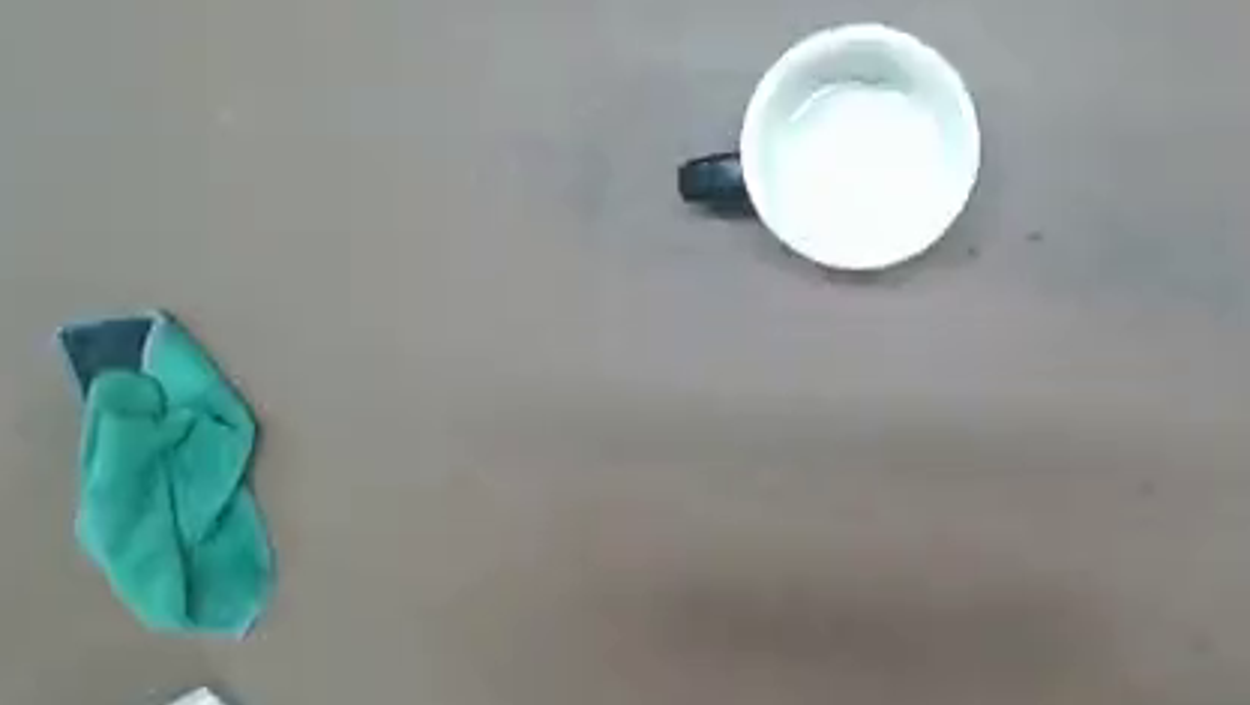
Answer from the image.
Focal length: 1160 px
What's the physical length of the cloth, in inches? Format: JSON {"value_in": 6.2}
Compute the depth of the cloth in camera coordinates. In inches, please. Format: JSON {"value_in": 22.1}
